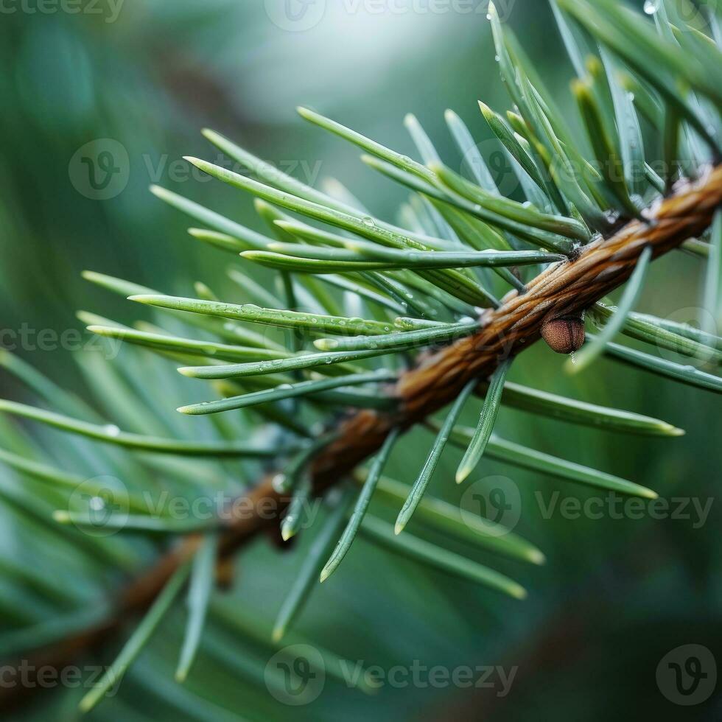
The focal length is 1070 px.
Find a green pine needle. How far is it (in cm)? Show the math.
Position in the image: (432, 460)
Endpoints: (396, 533), (473, 379)
Size in the image = √((473 − 396)² + (533 − 379)²) = 172 px
True size ≈ 2.0 cm
Distance from the camera = focal length × true size ÷ size in the image = 1070 × 2.0 ÷ 172 = 12.4 cm
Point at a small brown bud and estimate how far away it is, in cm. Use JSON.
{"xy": [563, 334], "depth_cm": 11.8}
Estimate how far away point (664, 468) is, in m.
0.181
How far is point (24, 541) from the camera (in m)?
0.172
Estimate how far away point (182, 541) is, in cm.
16.1
